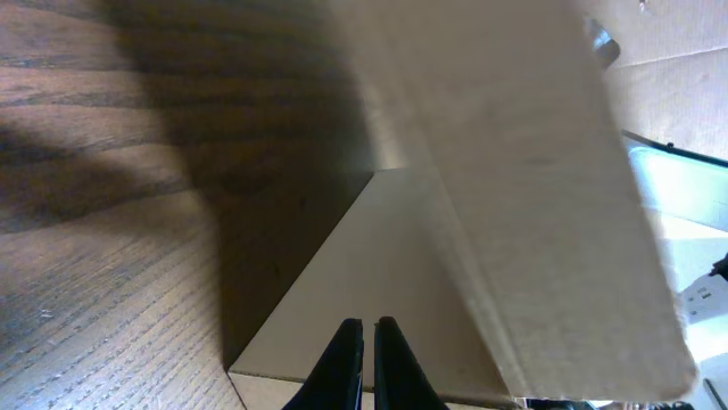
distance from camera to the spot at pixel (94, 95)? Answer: About 10.0 centimeters.
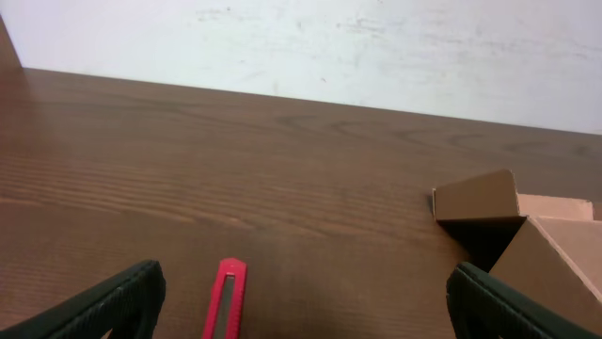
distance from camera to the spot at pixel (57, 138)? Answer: About 40.6 centimeters.
